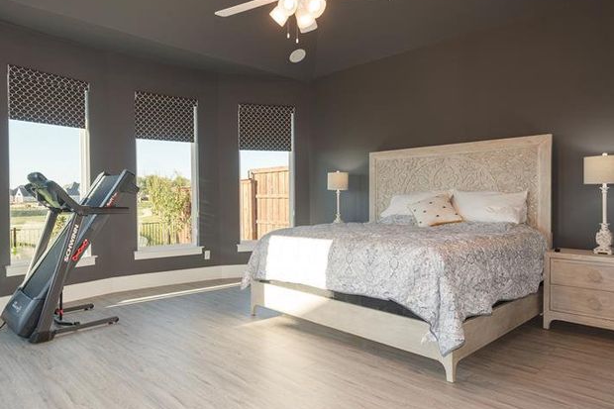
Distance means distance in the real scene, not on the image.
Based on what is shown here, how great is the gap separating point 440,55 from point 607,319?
3.05 meters

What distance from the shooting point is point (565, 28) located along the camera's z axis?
13.9ft

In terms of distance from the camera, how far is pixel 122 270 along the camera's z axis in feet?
15.8

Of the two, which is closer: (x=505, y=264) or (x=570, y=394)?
(x=570, y=394)

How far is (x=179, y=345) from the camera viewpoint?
3.15m

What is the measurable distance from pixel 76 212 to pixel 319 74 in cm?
406

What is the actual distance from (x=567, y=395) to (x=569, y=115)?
264 centimetres

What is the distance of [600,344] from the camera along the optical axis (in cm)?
351

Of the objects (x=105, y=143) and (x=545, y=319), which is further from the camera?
(x=105, y=143)

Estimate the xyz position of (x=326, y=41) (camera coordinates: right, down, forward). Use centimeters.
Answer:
(22, -209, 556)

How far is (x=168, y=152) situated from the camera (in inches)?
210

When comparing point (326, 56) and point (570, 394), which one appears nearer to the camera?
point (570, 394)

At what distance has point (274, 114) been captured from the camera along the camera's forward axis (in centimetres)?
608

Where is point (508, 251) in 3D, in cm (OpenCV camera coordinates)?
(147, 35, 340)

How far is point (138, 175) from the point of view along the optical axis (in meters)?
5.02

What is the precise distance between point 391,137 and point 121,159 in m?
3.30

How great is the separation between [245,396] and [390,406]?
2.60 ft

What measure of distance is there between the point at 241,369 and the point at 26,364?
4.74 feet

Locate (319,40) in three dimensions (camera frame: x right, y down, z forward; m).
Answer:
(0.13, -2.13, 5.61)

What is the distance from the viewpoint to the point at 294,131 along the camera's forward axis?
6.23 m

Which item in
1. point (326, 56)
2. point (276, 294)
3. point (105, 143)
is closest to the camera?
point (276, 294)

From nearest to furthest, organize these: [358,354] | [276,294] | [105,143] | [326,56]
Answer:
1. [358,354]
2. [276,294]
3. [105,143]
4. [326,56]

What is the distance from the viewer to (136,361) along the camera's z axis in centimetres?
281
